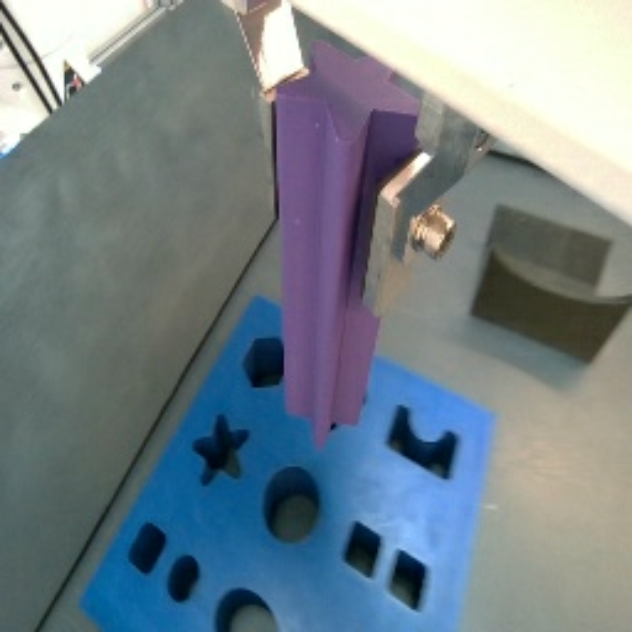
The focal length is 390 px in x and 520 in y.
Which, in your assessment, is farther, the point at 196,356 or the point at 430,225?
the point at 196,356

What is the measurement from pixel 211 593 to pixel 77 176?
11.48 inches

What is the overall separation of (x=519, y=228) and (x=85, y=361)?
0.458 meters

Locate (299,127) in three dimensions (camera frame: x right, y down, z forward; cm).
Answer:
(-0.3, -4.8, 13.0)

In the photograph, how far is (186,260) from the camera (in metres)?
0.408

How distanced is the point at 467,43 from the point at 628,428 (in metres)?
0.394

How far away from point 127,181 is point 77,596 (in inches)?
10.92

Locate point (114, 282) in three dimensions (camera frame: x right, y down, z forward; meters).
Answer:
(-0.181, -0.025, 0.359)

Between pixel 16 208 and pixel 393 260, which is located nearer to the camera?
pixel 393 260

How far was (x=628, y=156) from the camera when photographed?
0.210 feet

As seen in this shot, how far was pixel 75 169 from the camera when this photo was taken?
349 millimetres

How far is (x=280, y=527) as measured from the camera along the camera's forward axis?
31.9 centimetres

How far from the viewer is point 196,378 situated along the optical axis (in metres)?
0.396

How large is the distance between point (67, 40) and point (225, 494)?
45.0 cm

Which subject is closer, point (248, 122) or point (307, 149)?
point (307, 149)

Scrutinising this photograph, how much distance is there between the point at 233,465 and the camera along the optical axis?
0.337 meters

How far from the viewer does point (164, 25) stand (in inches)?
16.64

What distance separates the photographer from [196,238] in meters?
0.419

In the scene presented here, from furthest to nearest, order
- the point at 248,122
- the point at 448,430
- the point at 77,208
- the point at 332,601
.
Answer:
the point at 248,122 → the point at 77,208 → the point at 448,430 → the point at 332,601

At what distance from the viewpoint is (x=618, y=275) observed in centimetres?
43.0

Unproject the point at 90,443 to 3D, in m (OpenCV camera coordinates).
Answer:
(-0.188, 0.080, 0.330)

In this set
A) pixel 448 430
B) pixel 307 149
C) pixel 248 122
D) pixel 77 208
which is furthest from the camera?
pixel 248 122

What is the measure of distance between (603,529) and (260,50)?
0.368 meters
